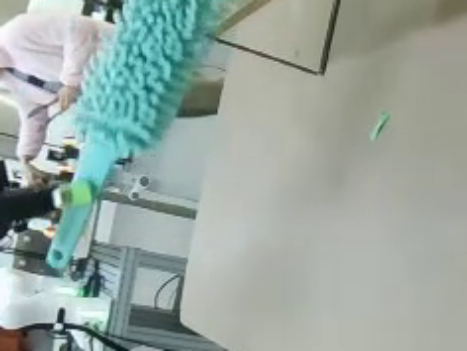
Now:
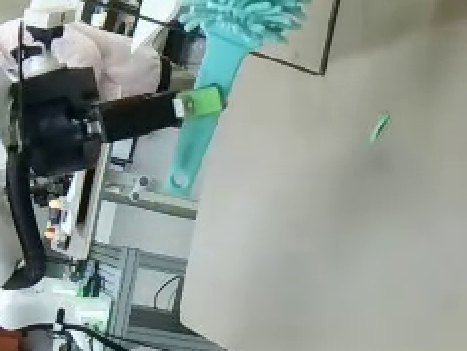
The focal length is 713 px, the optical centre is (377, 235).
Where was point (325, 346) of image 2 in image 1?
[325, 345]
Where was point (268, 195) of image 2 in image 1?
[267, 194]
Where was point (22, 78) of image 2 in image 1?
moved
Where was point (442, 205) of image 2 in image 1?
[442, 204]
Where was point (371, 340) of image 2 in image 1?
[370, 339]
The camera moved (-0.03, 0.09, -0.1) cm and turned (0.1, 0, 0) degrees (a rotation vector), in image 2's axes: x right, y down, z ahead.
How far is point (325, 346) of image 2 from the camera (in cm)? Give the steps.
In image 1: (325, 345)
Lens distortion: small
Without the rotation = (325, 345) rotated by (-0.1, 0, 0) degrees = (325, 346)
Parallax in x = 325 − 325 = 0 px, too small to triangulate
Depth by eye ≈ 75.4 cm
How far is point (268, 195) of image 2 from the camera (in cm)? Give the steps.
In image 1: (267, 194)
Lens distortion: small
Without the rotation = (267, 194) rotated by (-0.1, 0, 0) degrees = (267, 195)
Parallax in x = 267 − 268 = -1 px, too small to triangulate
Depth by eye ≈ 96.7 cm
